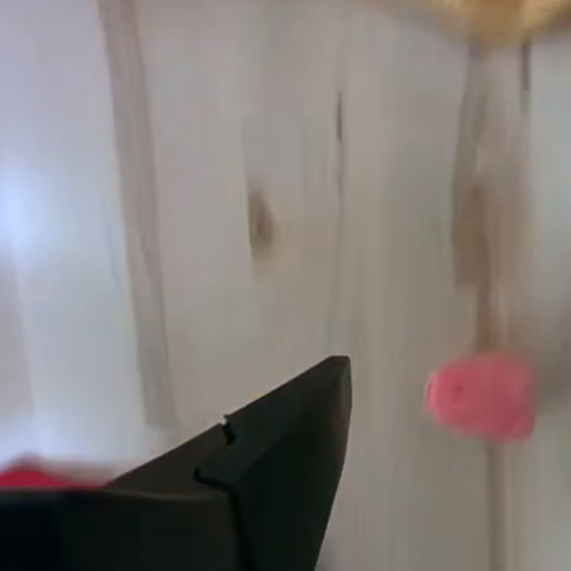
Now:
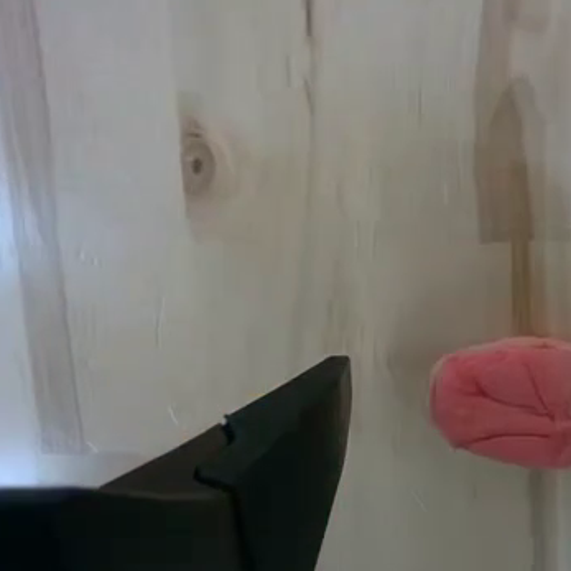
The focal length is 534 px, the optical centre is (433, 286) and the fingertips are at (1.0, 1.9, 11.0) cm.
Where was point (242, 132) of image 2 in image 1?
[292, 203]
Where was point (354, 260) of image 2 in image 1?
[369, 299]
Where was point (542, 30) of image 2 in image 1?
[500, 146]
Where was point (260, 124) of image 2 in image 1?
[304, 198]
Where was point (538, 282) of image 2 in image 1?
[495, 314]
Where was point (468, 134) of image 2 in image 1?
[448, 214]
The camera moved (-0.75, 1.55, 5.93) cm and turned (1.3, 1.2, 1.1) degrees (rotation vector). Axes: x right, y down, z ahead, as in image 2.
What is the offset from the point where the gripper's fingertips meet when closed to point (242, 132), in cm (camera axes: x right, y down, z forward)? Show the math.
In image 1: (292, 203)
Lens distortion: small
With the camera's turn undone = (292, 203) rotated by (-1.3, -1.2, -1.1) degrees = (279, 218)
Disparity in y = 218 - 132 = 86 px
Pixels from centre = 218 - 286 = -68 px
Depth = (focal length × move down - pixels from centre × move ahead) / disparity = (534 × 1.55 - (-68) × 5.93) / 86 = (827.7 - (-403.24)) / 86 = 1230.94 / 86 = 14.3 cm
Right of the camera = (x - centre x) × depth / focal length = (242 - 433) × 14.3 / 534 = -5.1 cm
Down from the camera = (y - centre y) × depth / focal length = (132 - 286) × 14.3 / 534 = -4.1 cm
From the fingertips = (right, down, depth) - fingertips = (-5.1, -4.1, 14.3) - (1.0, 1.9, 11.0) = (-6.1, -6.0, 3.3) cm
Between the fingers? no
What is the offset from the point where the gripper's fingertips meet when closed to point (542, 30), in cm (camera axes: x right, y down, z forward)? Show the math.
In image 1: (500, 146)
Lens distortion: small
With the camera's turn undone = (500, 146) rotated by (-1.3, -1.2, -1.1) degrees = (486, 158)
Disparity in y = 158 - 30 = 128 px
Pixels from centre = 158 - 286 = -128 px
Depth = (focal length × move down - pixels from centre × move ahead) / disparity = (534 × 1.55 - (-128) × 5.93) / 128 = (827.7 - (-759.04)) / 128 = 1586.74 / 128 = 12.4 cm
Right of the camera = (x - centre x) × depth / focal length = (542 - 433) × 12.4 / 534 = 2.5 cm
Down from the camera = (y - centre y) × depth / focal length = (30 - 286) × 12.4 / 534 = -5.9 cm
From the fingertips = (right, down, depth) - fingertips = (2.5, -5.9, 12.4) - (1.0, 1.9, 11.0) = (1.5, -7.8, 1.4) cm
Between the fingers? no
